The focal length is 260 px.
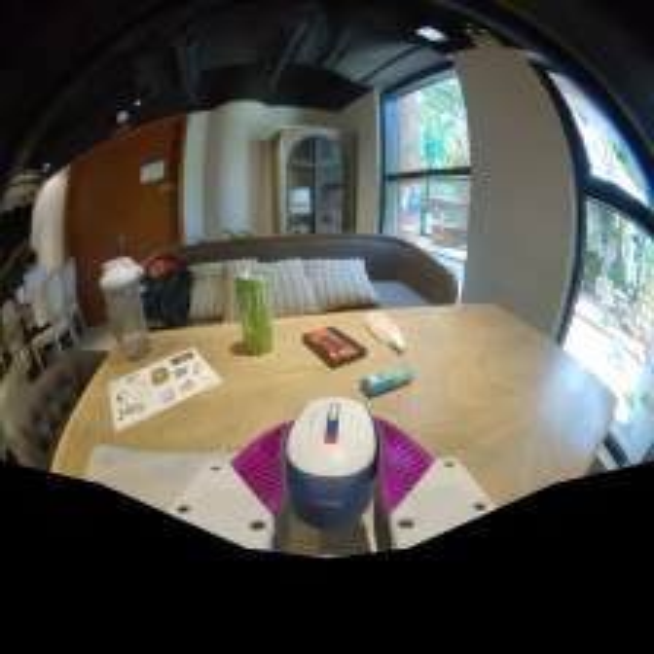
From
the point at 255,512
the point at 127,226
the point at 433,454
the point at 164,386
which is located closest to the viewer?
the point at 255,512

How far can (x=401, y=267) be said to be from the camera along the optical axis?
1548 millimetres

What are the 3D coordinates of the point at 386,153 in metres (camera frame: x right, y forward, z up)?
(0.578, 2.018, 1.685)

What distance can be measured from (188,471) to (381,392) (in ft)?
0.988

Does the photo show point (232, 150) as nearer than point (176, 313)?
No

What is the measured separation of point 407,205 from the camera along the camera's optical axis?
81.30 inches

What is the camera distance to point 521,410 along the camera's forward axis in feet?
1.039

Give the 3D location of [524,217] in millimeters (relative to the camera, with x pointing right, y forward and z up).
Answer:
(987, 895, 547)

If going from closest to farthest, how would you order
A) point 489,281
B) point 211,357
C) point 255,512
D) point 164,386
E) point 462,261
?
point 255,512 → point 164,386 → point 211,357 → point 489,281 → point 462,261

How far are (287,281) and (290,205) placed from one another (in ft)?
4.758

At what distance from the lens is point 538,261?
2.876 feet

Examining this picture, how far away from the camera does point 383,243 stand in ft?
5.094

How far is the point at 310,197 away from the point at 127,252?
2.300 meters

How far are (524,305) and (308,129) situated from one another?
8.132ft

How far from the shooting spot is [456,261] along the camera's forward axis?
1649mm

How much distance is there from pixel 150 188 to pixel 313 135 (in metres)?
1.978

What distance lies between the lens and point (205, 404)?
0.349 m

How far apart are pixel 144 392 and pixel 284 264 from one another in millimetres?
1121

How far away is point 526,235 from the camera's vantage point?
0.908 m

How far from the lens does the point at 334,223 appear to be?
2.739 metres

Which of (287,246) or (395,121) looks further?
(395,121)

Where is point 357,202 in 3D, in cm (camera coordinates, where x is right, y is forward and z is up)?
(32.7, 253.8, 134.1)

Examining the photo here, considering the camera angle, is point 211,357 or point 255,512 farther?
point 211,357
